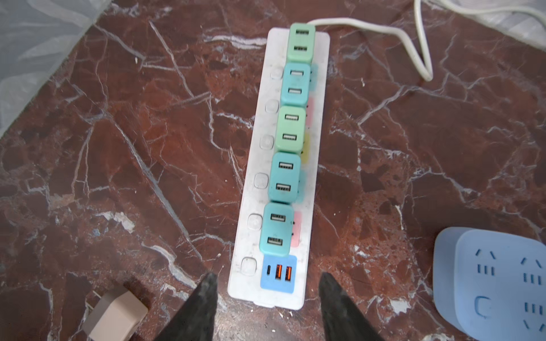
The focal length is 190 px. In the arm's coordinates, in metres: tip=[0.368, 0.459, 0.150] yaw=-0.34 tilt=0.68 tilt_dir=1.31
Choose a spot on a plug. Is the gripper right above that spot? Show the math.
Plug: pixel (275, 237)
Going straight down, the gripper lands at: (268, 255)
Offset right in the picture ~ 0.006 m
Offset up in the picture ~ 0.013 m
Picture right, in the arm's axes = (cos(yaw), sin(yaw)) = (cos(-0.34), sin(-0.34)) = (0.943, -0.333)
Picture up, in the arm's axes = (-sin(yaw), cos(yaw)) = (0.333, 0.943)
Move = offset right * picture right + offset up * picture up = 0.006 * (0.943, -0.333) + 0.013 * (0.333, 0.943) = (0.010, 0.010) m
Goal = tip + move = (0.368, 0.459) + (0.010, 0.010) = (0.378, 0.469) m
Distance to move = sqrt(0.010**2 + 0.010**2) = 0.014 m
Lined up (within 0.02 m)? 0.014 < 0.02, so yes
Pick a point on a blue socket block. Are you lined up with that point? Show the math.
Blue socket block: pixel (277, 280)
Going straight down, the gripper lands at: (268, 255)
Offset right in the picture ~ 0.008 m
Offset up in the picture ~ -0.030 m
Picture right, in the arm's axes = (cos(yaw), sin(yaw)) = (cos(-0.34), sin(-0.34)) = (0.943, -0.333)
Picture up, in the arm's axes = (-sin(yaw), cos(yaw)) = (0.333, 0.943)
Move = offset right * picture right + offset up * picture up = 0.008 * (0.943, -0.333) + (-0.030) * (0.333, 0.943) = (-0.002, -0.031) m
Goal = tip + move = (0.368, 0.459) + (-0.002, -0.031) = (0.366, 0.428) m
Distance to move = sqrt((-0.002)**2 + (-0.031)**2) = 0.031 m
Lined up (within 0.02 m)? 0.031 >= 0.02, so no
